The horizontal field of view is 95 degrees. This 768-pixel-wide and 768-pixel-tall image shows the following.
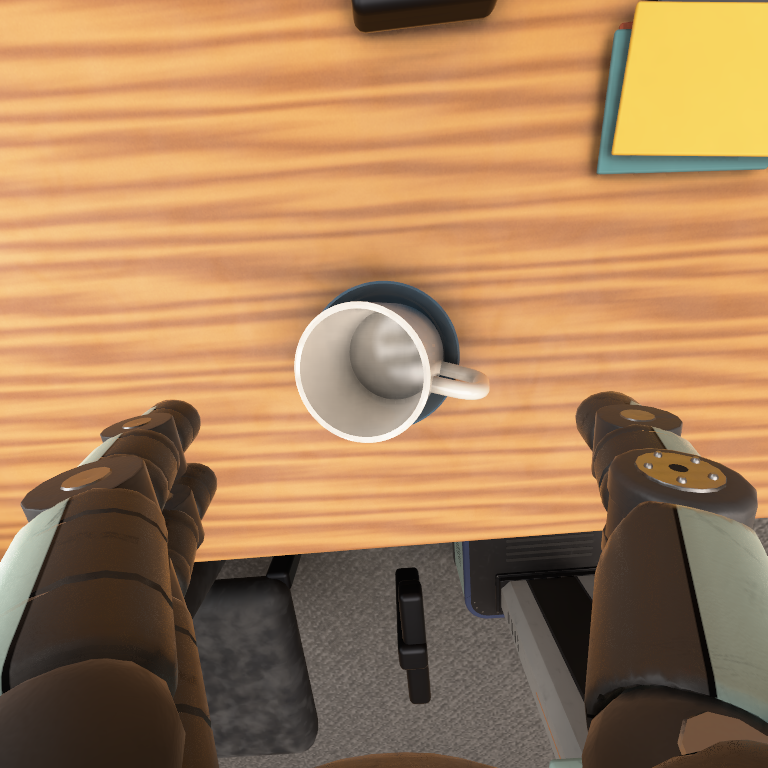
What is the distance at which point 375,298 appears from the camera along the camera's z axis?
28.7cm

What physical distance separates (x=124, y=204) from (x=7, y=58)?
11.9 cm

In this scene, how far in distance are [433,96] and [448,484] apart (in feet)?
1.100

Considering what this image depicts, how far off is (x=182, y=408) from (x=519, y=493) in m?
0.327

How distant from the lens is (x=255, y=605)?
0.682 metres

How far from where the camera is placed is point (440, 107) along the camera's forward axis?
0.266m

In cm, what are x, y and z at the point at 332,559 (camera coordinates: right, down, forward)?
(-19.5, 66.4, 131.6)

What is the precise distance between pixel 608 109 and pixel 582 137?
0.069 ft

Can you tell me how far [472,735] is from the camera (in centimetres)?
158.4

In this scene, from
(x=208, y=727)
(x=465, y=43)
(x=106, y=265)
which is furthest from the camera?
(x=106, y=265)

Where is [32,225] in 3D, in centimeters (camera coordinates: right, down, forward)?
(-29.3, -13.2, 29.0)

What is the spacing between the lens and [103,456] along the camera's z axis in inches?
3.74

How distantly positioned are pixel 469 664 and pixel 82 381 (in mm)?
1761

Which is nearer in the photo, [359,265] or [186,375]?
[359,265]

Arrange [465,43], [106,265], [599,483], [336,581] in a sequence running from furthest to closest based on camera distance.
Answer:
[336,581] > [106,265] > [465,43] > [599,483]

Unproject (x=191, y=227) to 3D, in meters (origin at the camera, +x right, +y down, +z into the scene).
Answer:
(-0.160, -0.130, 0.290)

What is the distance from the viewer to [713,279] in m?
0.300

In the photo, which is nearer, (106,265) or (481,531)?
(106,265)

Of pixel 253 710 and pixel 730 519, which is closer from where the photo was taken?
pixel 730 519

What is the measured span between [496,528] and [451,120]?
378 mm

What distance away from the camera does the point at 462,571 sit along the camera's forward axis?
1.055 metres

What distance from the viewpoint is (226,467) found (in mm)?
352

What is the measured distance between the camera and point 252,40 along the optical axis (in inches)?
10.02
